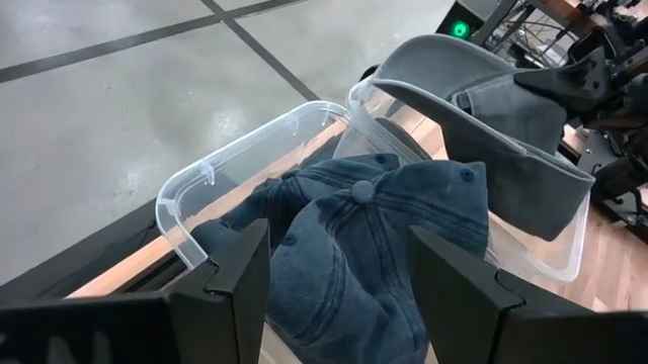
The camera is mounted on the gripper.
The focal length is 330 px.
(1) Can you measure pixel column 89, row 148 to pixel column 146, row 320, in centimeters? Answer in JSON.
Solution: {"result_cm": 149.8}
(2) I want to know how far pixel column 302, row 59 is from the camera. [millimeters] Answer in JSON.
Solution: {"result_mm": 1920}
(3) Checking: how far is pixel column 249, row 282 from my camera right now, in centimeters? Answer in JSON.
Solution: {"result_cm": 7.7}
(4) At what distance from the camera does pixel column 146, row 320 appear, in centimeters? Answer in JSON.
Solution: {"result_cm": 3.9}
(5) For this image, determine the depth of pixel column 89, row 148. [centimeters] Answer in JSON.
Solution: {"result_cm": 123.9}
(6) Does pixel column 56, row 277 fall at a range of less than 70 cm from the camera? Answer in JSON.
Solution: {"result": false}
